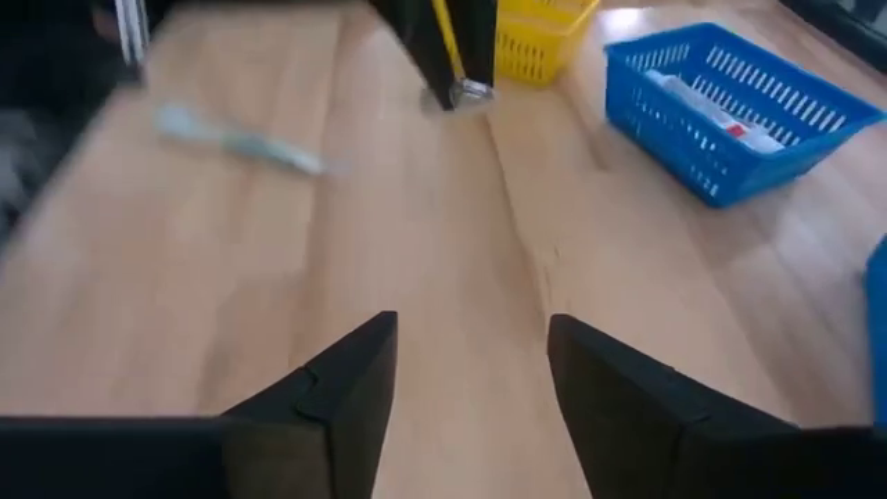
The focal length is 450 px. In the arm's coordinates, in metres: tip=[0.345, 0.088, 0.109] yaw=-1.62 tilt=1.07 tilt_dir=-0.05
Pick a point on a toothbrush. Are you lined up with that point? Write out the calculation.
Toothbrush: pixel (176, 122)
Where the gripper would land if lowered vertically: (464, 473)
Gap right in the picture ≈ -0.229 m
Gap up in the picture ≈ 0.264 m
Picture right, in the arm's axes = (cos(yaw), sin(yaw)) = (cos(-1.62), sin(-1.62)) = (-0.049, -0.999)
Picture up, in the arm's axes = (-sin(yaw), cos(yaw)) = (0.999, -0.049)
Move = gap right × picture right + gap up × picture up = -0.229 × (-0.049, -0.999) + 0.264 × (0.999, -0.049) = (0.275, 0.216) m
Goal = tip + move = (0.345, 0.088) + (0.275, 0.216) = (0.620, 0.304) m
Distance to move = √(0.275² + 0.216²) = 0.350 m
Lined up (within 0.02 m)? 0.350 ≥ 0.02, so no
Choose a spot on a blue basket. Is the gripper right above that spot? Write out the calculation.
Blue basket: pixel (768, 92)
Where the gripper would land if lowered vertically: (464, 473)
Gap right in the picture ≈ 0.239 m
Gap up in the picture ≈ 0.260 m
Picture right, in the arm's axes = (cos(yaw), sin(yaw)) = (cos(-1.62), sin(-1.62)) = (-0.049, -0.999)
Picture up, in the arm's axes = (-sin(yaw), cos(yaw)) = (0.999, -0.049)
Move = gap right × picture right + gap up × picture up = 0.239 × (-0.049, -0.999) + 0.260 × (0.999, -0.049) = (0.248, -0.252) m
Goal = tip + move = (0.345, 0.088) + (0.248, -0.252) = (0.593, -0.164) m
Distance to move = √(0.248² + (-0.252)²) = 0.354 m
Lined up (within 0.02 m)? 0.354 ≥ 0.02, so no
